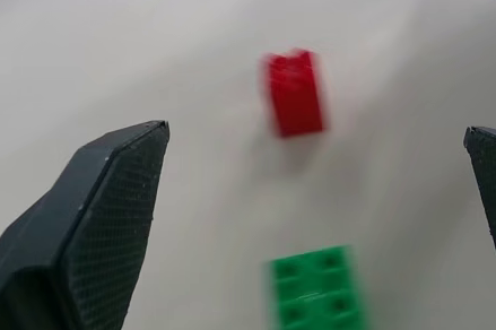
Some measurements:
Width of the red cube seen at (x=295, y=94) please. Report lengths in cm. Answer: 2.9cm
Need depth of the red cube seen at (x=295, y=94) from the camera. Report lengths in cm. Answer: 25.7cm
Estimate the camera's range to the green cube seen at (x=316, y=312). Report lengths in cm. Answer: 14.9cm
